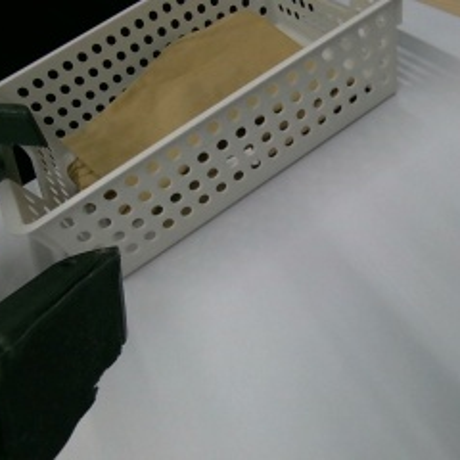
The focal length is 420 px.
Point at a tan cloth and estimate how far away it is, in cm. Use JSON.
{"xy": [227, 52], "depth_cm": 39.0}
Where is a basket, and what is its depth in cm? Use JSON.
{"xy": [183, 181], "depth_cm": 27.4}
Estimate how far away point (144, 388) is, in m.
0.252
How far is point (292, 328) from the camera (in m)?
0.248
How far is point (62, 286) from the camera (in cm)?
6.7
